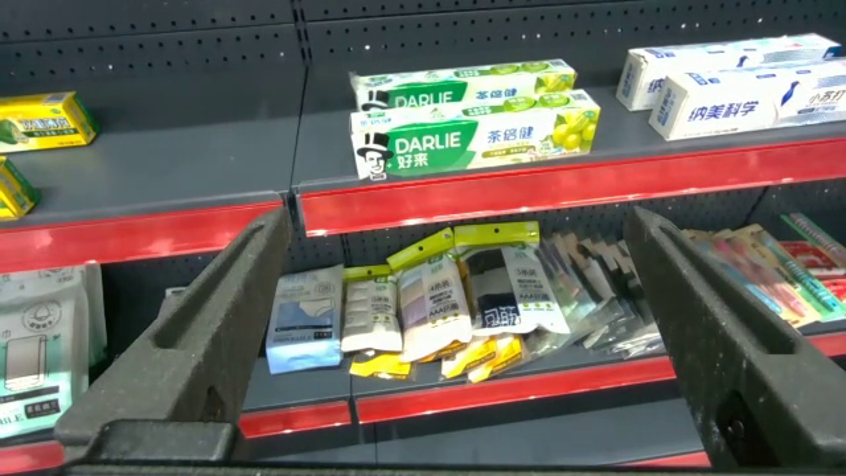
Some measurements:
Compared to the green-and-yellow toothpaste box seen at (413,140), is the white box seen at (718,103) more to the left or to the right in this photo? Right
Is the gripper opening of 30 mm too narrow to fit around the green-and-yellow toothpaste box seen at (413,140)? Yes
